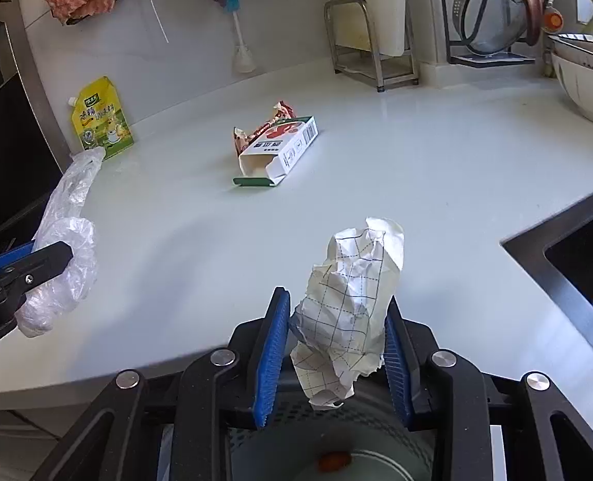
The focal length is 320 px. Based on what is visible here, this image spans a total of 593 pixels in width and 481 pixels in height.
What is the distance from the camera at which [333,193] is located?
0.28 metres

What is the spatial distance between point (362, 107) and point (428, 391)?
17.27 inches

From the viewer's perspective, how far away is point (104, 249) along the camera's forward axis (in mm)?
316

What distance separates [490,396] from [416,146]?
298 mm

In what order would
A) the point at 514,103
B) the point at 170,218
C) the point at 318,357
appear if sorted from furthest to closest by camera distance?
the point at 514,103
the point at 170,218
the point at 318,357

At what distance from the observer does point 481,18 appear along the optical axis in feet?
1.10

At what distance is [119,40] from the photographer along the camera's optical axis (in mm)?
496

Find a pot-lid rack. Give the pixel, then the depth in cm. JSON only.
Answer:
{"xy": [443, 12], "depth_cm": 36.5}

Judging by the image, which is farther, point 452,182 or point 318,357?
point 452,182

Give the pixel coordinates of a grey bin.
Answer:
(382, 466)

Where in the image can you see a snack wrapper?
(258, 129)

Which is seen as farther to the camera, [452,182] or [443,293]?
[452,182]

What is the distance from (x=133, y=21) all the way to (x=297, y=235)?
610 millimetres

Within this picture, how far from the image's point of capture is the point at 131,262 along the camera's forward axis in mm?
283

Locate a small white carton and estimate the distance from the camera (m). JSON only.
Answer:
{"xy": [281, 150], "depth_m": 0.317}

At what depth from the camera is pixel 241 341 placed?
89mm

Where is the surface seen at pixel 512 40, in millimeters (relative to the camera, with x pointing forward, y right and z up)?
(376, 370, 352)

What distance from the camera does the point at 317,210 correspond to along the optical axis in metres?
0.27

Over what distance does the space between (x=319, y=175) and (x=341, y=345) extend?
0.762ft

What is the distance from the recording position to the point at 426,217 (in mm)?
229

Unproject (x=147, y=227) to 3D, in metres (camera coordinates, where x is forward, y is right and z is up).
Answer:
(0.324, -0.165, 0.013)
